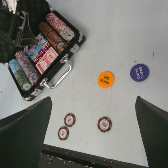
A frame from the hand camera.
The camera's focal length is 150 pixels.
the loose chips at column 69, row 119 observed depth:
45 cm.
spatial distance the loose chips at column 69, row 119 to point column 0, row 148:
39 cm.
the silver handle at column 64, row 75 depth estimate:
50 cm.
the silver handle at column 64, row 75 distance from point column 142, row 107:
39 cm.
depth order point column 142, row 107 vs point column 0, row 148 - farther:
Point column 142, row 107.
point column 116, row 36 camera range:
44 cm.
